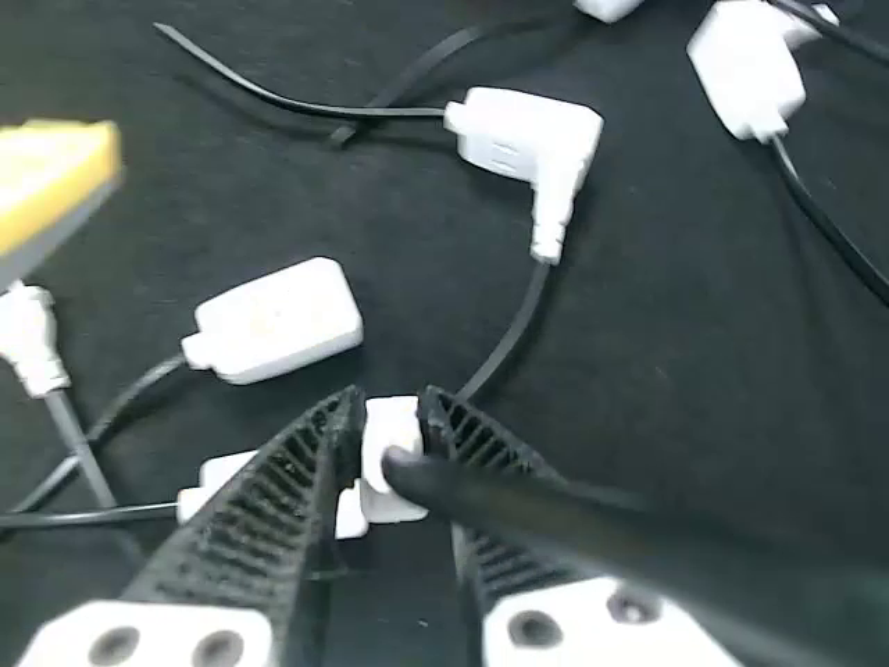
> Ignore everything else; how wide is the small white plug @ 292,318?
About 3.4 cm
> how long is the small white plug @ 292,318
About 6.0 cm
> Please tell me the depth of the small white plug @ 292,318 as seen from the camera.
About 21.5 cm
